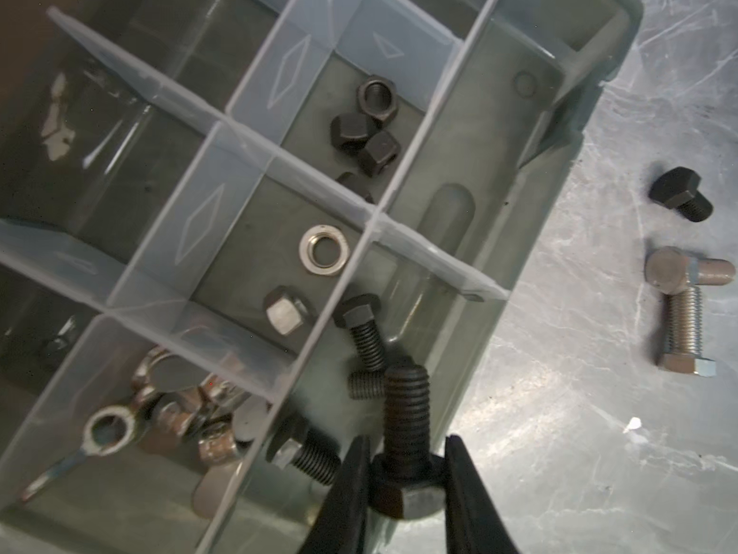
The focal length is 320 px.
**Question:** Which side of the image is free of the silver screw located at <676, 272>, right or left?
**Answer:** left

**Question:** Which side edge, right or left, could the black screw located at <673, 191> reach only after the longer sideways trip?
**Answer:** left

